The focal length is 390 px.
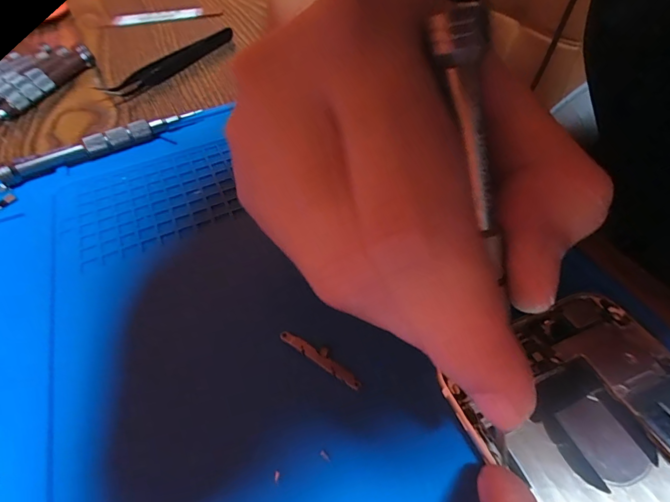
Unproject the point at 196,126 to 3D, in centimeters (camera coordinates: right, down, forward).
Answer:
(-8.0, -7.2, 22.2)

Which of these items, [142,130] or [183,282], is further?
[142,130]

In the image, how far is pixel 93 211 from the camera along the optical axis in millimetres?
181

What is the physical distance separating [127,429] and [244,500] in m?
0.044

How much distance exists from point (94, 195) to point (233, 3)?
0.944 ft

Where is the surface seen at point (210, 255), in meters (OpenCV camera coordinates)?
(-0.052, 0.002, 0.163)

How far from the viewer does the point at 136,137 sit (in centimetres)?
21.2

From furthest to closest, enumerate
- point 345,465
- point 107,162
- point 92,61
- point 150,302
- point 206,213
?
point 92,61, point 107,162, point 206,213, point 150,302, point 345,465

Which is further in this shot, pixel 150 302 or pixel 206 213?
pixel 206 213

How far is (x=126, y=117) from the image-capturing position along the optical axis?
0.788ft

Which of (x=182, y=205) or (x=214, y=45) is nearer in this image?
(x=182, y=205)

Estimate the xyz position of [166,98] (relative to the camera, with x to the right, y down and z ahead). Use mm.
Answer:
(-111, -100, 254)

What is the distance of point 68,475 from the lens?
10.8cm

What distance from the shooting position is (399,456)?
4.27 inches

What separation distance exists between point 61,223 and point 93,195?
0.021 meters

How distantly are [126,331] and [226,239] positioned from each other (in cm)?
5.2

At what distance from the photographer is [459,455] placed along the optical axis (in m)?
0.107

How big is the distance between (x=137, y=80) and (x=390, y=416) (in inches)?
10.30

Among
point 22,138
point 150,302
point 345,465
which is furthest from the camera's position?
point 22,138

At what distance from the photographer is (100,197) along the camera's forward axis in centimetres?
18.8

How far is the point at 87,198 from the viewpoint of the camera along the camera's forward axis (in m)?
0.187

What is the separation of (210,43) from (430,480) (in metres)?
0.321

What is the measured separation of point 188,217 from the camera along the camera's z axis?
0.175 meters
